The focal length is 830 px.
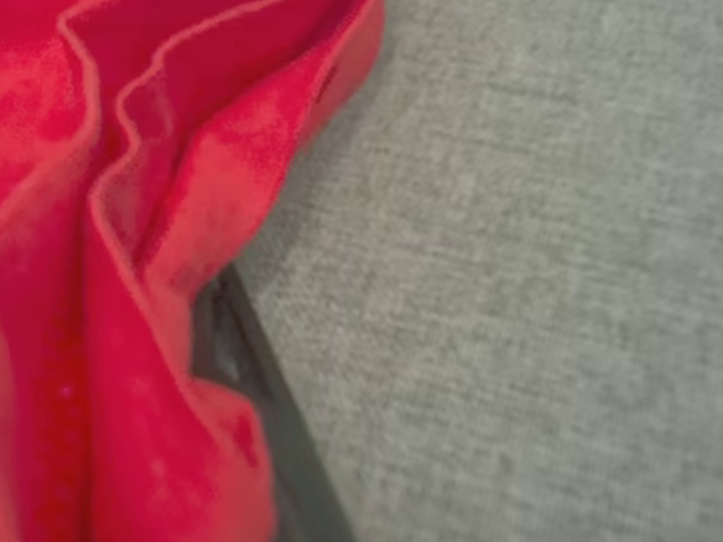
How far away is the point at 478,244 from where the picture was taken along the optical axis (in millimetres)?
100

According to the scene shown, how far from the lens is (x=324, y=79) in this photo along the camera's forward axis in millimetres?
104

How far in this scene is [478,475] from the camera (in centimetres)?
8.6

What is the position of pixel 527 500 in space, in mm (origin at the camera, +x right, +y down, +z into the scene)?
(15, 21, 86)

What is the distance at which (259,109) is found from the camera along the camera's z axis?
0.100 meters

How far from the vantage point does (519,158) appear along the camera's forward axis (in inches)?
4.23

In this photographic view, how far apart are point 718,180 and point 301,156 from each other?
0.047m

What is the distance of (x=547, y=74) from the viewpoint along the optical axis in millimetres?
116

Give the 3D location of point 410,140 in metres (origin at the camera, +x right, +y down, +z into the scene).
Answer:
(0.006, -0.016, 0.107)

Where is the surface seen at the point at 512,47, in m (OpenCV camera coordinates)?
(0.020, -0.030, 0.118)

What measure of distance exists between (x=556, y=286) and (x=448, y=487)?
0.026 metres

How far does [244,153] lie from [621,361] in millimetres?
45

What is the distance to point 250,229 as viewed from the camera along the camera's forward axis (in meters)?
0.092

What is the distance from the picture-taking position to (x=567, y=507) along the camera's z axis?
0.282 ft

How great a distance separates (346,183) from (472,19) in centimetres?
3.4

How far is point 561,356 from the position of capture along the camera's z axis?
0.094 m
